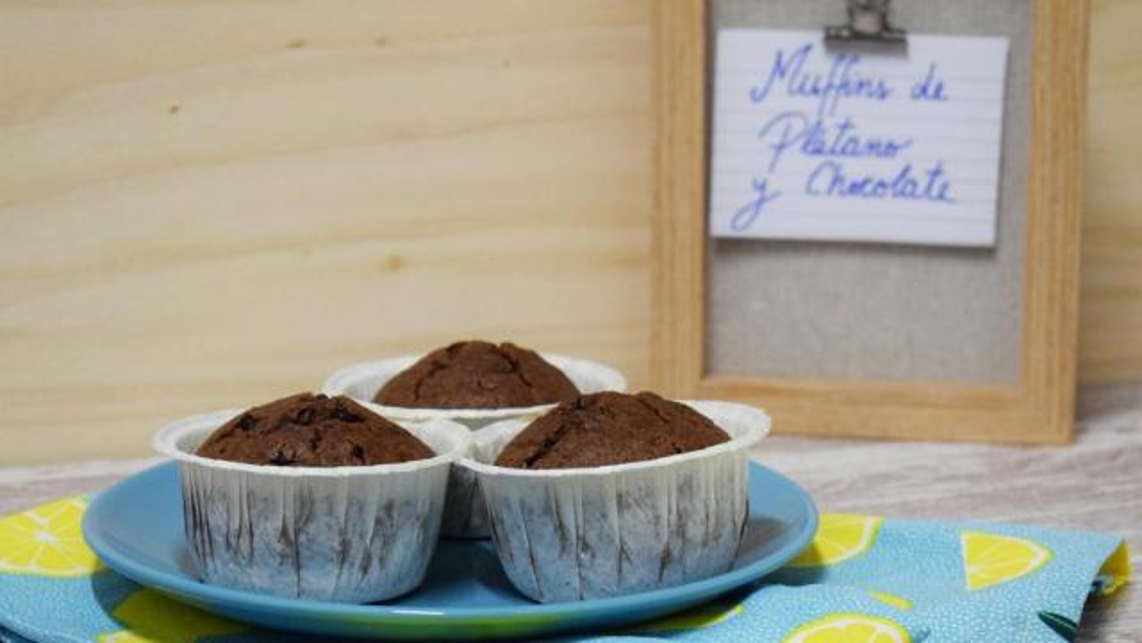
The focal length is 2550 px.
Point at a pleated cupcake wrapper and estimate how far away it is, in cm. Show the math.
Pixel: (311, 517)
Opposite edges: (186, 513), (439, 520)
Apparent size = √((439 - 186)² + (520 - 513)²) = 253 px
True size ≈ 6.1 cm
Distance from the camera = focal length × true size / apparent size = 2550 × 6.1 / 253 = 61.5 cm
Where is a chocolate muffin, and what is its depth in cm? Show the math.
Pixel: (313, 434)
Opposite edges: (211, 434), (430, 449)
Apparent size = √((430 - 211)² + (449 - 434)²) = 220 px
True size ≈ 5.4 cm
Distance from the camera = focal length × true size / apparent size = 2550 × 5.4 / 220 = 62.6 cm
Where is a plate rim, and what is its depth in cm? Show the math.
Pixel: (436, 615)
Opposite edges: (109, 567), (810, 540)
Apparent size = √((810 - 109)² + (567 - 540)²) = 702 px
True size ≈ 16.5 cm
Distance from the camera = focal length × true size / apparent size = 2550 × 16.5 / 702 = 59.9 cm
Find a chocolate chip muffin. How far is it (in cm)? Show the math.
Pixel: (611, 433)
Opposite edges: (500, 452), (712, 422)
Apparent size = √((712 - 500)² + (452 - 422)²) = 214 px
True size ≈ 5.3 cm
Distance from the camera = focal length × true size / apparent size = 2550 × 5.3 / 214 = 63.2 cm
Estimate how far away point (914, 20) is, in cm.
81.7
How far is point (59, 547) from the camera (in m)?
0.660
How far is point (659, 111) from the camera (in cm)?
82.4
